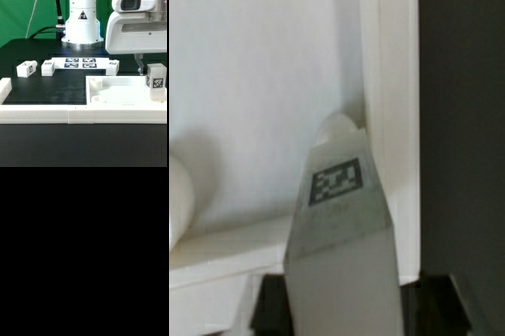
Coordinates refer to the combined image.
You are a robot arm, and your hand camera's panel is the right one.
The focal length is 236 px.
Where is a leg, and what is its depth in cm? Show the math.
Location: (342, 225)
Edge pixels: (287, 241), (393, 231)
Size in pixels = sqrt((393 - 287)^2 + (241 - 231)^2) = 106 px
Real size: about 3.2 cm
Depth = focal length * real size / size in pixels = 236 * 3.2 / 106 = 7.1 cm
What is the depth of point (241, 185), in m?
0.162
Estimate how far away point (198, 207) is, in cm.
16.3
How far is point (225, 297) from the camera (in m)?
0.148
